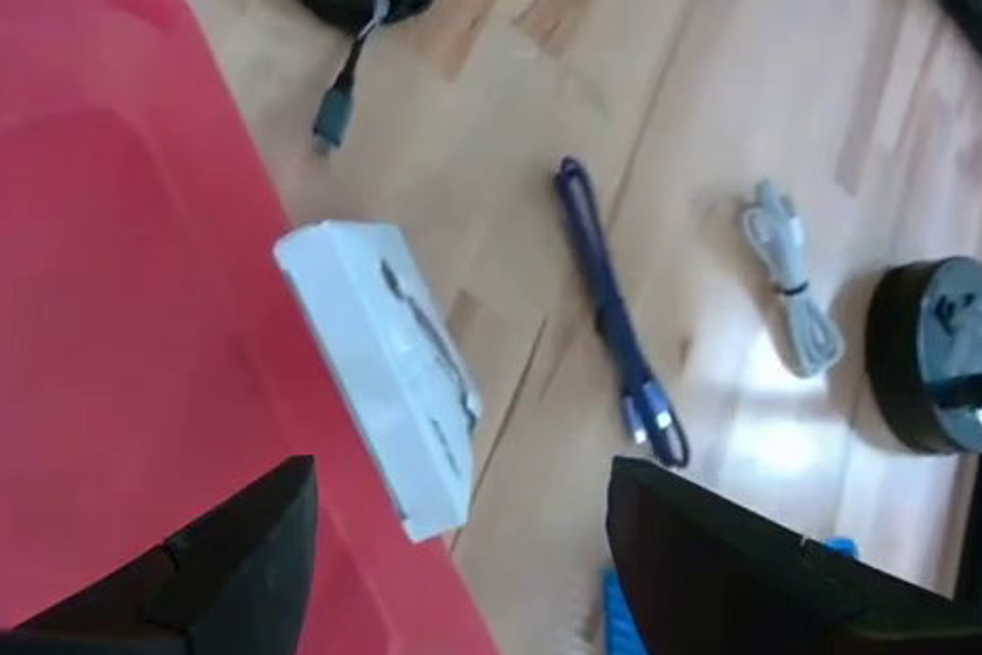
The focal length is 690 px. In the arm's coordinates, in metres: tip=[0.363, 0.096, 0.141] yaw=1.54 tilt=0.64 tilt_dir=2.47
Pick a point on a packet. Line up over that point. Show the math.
Packet: at (384, 380)
Spot straight below the gripper: (267, 477)
Error right in the picture ≈ 0.008 m
Error up in the picture ≈ 0.025 m
Picture right, in the arm's axes = (cos(yaw), sin(yaw)) = (cos(1.54), sin(1.54)) = (0.031, 1.000)
Picture up, in the arm's axes = (-sin(yaw), cos(yaw)) = (-1.000, 0.031)
Move = error right × picture right + error up × picture up = 0.008 × (0.031, 1.000) + 0.025 × (-1.000, 0.031) = (-0.025, 0.009) m
Target = tip + move = (0.363, 0.096) + (-0.025, 0.009) = (0.338, 0.105) m
Length of the move = √((-0.025)² + 0.009²) = 0.027 m
Lined up already (within 0.02 m)? 0.027 ≥ 0.02, so no
